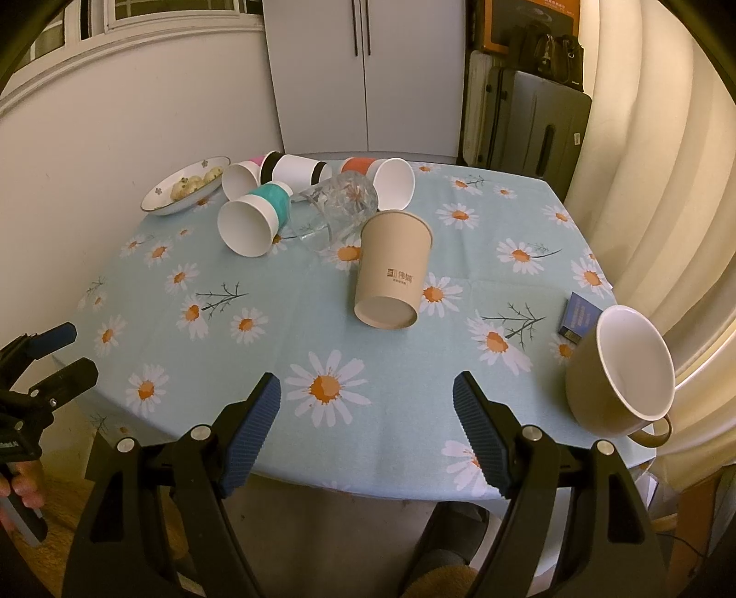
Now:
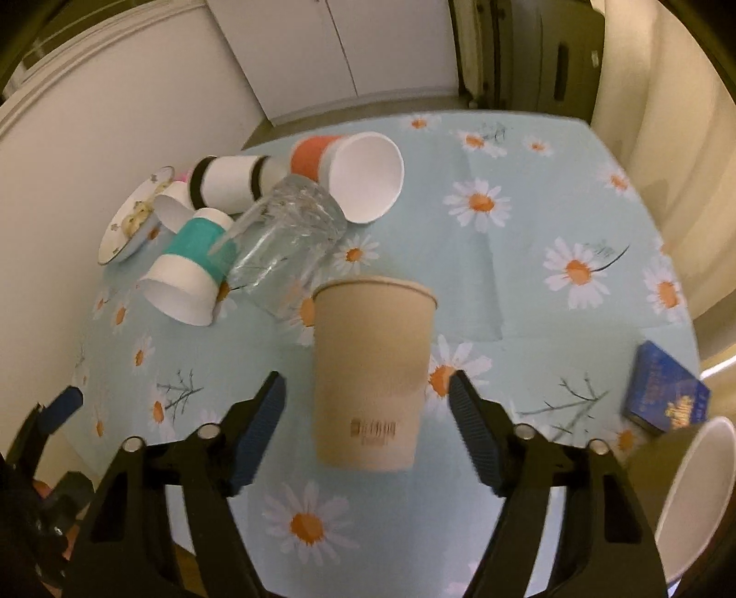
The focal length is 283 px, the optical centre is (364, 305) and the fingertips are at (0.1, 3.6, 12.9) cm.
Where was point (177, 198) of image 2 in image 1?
[251, 171]
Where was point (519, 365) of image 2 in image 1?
[480, 293]
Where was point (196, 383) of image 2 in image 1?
[241, 291]
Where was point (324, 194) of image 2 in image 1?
[369, 185]
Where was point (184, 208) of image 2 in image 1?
[253, 180]
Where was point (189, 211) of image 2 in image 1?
[256, 184]
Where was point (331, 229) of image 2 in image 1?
[367, 209]
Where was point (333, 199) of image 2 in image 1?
[374, 189]
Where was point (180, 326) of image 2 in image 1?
[231, 256]
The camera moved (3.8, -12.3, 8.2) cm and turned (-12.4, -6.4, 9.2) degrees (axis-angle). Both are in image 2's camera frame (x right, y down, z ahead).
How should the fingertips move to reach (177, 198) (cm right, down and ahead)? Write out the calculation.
Same point in image 1: (251, 171)
Lens distortion: large, but it has little effect on this depth
Without the rotation = (251, 171) rotated by (12.4, 6.4, -9.2) degrees = (248, 115)
Disparity in y = 115 - 198 = -83 px
Pixels from centre = 115 - 305 = -190 px
Depth = (focal length * move down - pixels from centre * move ahead) / disparity = (283 * (-12.3) - (-190) * 8.2) / (-83) = (-3480.9 - (-1558)) / (-83) = -1922.9 / (-83) = 23.2 cm
Right of the camera ~ -19.5 cm
Down from the camera ~ -11.1 cm
Offset = (right, down, depth) - fingertips = (-19.5, -11.1, 23.2) - (0.1, 3.6, 12.9) = (-19.6, -14.7, 10.3) cm
If I closed now, would that point be between the fingertips? no
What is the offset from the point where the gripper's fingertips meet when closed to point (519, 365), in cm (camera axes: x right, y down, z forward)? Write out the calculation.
Same point in image 1: (480, 293)
Lens distortion: too large to triangulate
Estimated depth ~ 15.3 cm
Right of the camera ~ 9.5 cm
Down from the camera ~ 3.7 cm
Offset = (right, down, depth) - fingertips = (9.5, 3.7, 15.3) - (0.1, 3.6, 12.9) = (9.4, 0.1, 2.4) cm
If I closed now, would that point be between the fingertips? no
